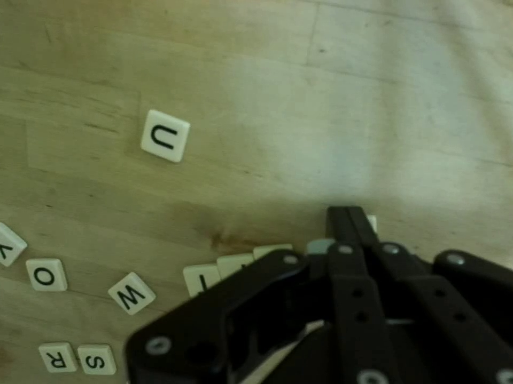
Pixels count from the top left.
<question>will need to grip the tile at (130, 292), how wide is it</question>
<answer>approximately 1.9 cm</answer>
<question>How far away does the tile at (130, 292) sit from the point where this was shot?</question>
<answer>approximately 20.3 cm</answer>
